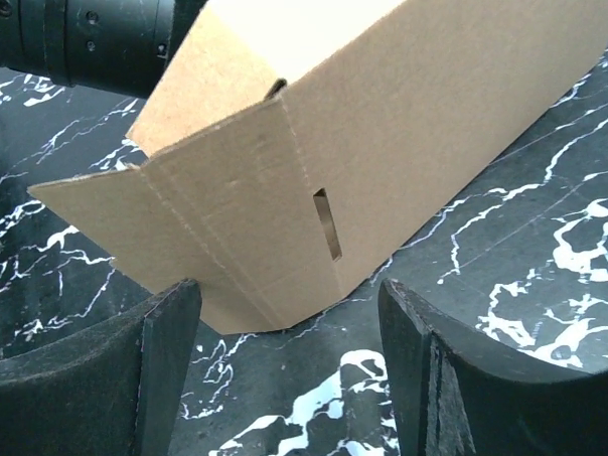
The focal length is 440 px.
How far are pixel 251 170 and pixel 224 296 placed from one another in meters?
0.069

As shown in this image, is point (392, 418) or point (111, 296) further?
point (111, 296)

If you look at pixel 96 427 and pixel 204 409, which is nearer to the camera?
pixel 96 427

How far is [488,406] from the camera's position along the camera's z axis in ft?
0.200

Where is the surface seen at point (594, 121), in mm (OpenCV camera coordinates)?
(155, -57, 230)

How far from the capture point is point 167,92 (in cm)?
11.4

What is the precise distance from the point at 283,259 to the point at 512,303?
0.112 meters

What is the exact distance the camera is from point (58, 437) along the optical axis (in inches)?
2.53

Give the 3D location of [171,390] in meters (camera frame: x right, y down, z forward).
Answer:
(-0.036, 0.044, 0.117)

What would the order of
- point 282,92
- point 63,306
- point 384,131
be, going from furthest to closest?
point 63,306 → point 384,131 → point 282,92

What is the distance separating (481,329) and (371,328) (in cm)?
4.9

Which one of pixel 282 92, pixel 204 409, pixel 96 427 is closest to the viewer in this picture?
pixel 96 427

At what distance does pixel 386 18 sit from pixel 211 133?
2.03 inches

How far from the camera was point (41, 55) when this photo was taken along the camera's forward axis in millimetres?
150

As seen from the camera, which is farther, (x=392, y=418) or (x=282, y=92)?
(x=392, y=418)

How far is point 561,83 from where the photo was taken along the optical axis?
0.225 metres

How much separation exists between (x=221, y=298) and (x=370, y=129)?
0.087 m

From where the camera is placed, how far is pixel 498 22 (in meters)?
0.146

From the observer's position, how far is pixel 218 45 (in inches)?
4.14

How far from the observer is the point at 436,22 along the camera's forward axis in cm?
12.3

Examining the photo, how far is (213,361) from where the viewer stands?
212 millimetres

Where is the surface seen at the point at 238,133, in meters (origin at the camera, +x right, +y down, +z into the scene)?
(-0.016, -0.023, 0.105)
